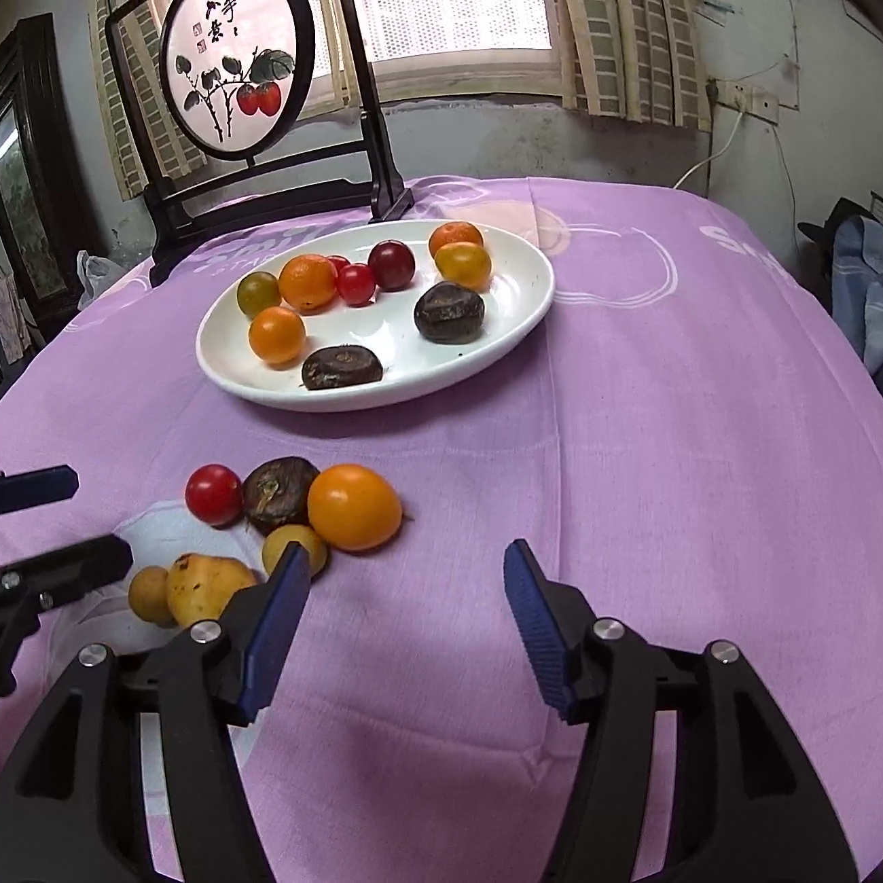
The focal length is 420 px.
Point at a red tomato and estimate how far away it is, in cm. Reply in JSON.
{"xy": [212, 492], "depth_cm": 18.0}
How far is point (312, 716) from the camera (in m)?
0.128
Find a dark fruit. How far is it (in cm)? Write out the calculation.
Location: (450, 311)
Edge pixels: (415, 306), (482, 321)
Span in the image = sqrt((482 - 415)^2 + (321 - 306)^2) = 69 px
Real span: about 4.2 cm
Depth = focal length * real span / span in the image = 420 * 4.2 / 69 = 25.6 cm
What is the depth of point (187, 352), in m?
0.314
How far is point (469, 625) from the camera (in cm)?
14.5
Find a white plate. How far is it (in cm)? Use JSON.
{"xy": [409, 381], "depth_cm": 18.9}
